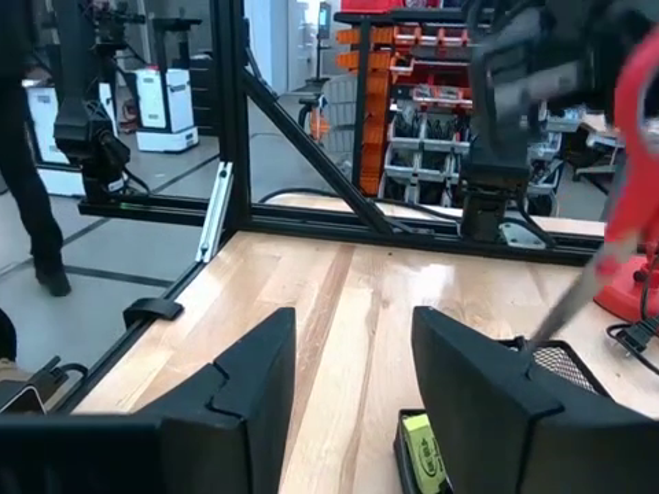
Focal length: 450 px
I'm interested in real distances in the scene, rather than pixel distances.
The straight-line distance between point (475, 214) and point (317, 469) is 42.3 centimeters.
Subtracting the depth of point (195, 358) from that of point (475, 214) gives 20.8 centimeters.
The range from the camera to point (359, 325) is 47.2 centimeters.
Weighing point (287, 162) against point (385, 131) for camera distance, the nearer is point (385, 131).
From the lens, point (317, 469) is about 31.6 centimeters away.
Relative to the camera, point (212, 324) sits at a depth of 46.4 centimeters.
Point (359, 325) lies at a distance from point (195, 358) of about 16.9 centimeters.
